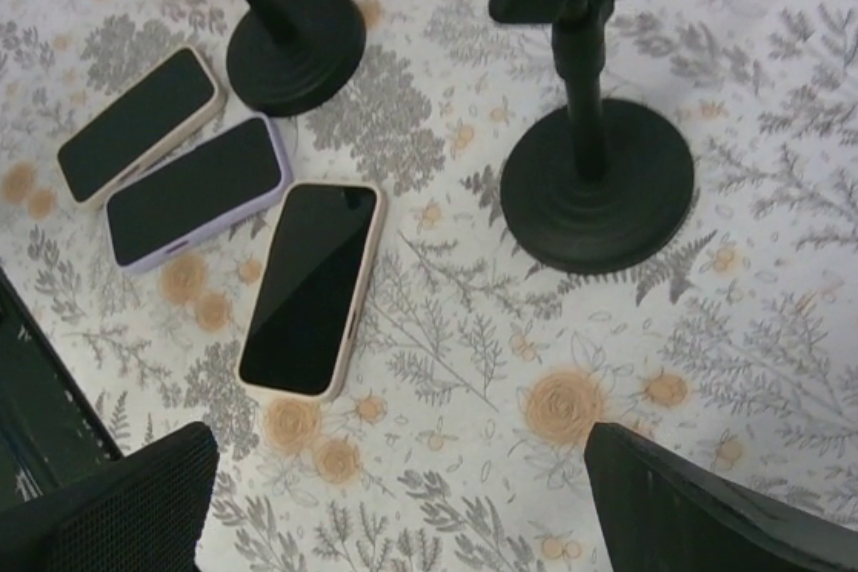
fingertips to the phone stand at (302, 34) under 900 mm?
Yes
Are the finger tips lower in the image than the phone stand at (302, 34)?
Yes
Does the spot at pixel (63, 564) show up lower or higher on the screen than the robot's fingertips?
Lower
